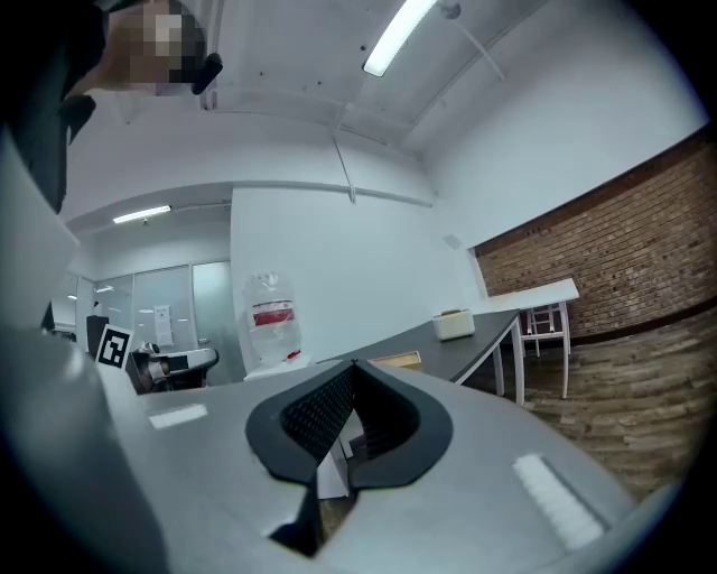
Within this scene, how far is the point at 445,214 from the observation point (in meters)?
1.990

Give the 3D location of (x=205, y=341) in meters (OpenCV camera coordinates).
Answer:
(-2.474, 0.932, 2.128)

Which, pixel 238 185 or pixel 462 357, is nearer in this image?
pixel 462 357

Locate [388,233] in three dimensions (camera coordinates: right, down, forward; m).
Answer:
(0.289, -0.477, 1.552)

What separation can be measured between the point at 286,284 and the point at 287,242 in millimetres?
431

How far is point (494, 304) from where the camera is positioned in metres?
1.250

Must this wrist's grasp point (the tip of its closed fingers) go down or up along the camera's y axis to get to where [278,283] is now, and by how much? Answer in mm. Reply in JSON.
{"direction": "up", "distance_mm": 58}

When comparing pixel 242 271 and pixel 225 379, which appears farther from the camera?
pixel 225 379

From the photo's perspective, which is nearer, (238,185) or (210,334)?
(238,185)

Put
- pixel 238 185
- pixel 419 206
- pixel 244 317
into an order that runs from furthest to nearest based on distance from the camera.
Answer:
1. pixel 419 206
2. pixel 238 185
3. pixel 244 317

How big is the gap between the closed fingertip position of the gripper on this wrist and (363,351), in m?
1.032

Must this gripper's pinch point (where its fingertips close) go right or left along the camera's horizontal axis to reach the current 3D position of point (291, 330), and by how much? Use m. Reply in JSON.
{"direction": "left", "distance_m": 0.311}

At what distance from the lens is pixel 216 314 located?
2.315 m

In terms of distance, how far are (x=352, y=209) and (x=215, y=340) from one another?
9.437 ft

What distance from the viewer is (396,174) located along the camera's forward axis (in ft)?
5.920

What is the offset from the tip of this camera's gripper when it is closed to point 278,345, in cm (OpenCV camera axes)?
(-36.0, 23.3, 61.1)

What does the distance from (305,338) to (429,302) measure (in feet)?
3.870

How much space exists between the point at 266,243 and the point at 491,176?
7.590 ft

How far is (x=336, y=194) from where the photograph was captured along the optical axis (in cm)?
141.3

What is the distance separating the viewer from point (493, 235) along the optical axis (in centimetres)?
155.4

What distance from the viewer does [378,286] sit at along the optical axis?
53.38 inches

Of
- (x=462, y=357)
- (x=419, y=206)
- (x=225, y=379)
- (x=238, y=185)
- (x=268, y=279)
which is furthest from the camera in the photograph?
(x=225, y=379)

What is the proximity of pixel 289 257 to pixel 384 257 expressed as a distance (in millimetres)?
790

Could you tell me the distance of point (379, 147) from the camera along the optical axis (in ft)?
5.981

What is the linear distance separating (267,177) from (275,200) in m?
0.209

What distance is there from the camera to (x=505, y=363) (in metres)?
1.418

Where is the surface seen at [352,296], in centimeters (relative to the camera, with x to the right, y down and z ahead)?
(-3.9, 9.1, 123.8)
